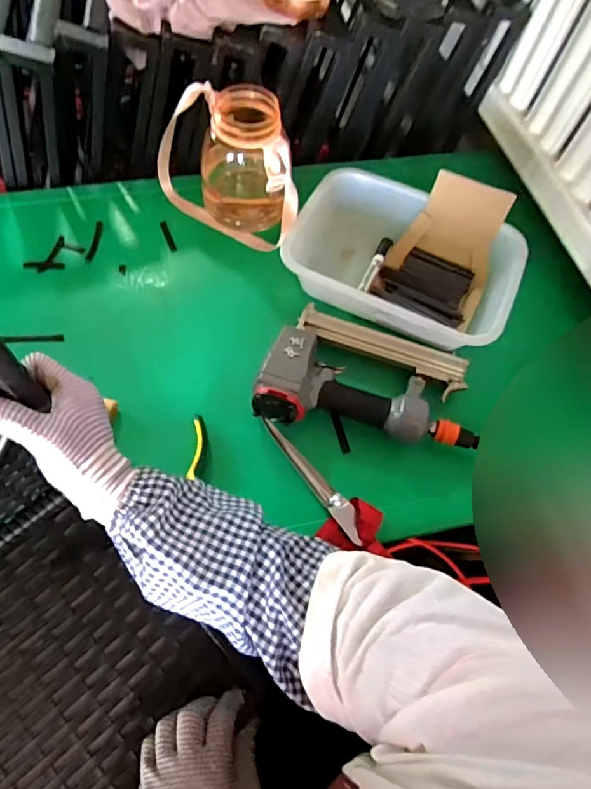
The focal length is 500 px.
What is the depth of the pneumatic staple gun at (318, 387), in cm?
58.6
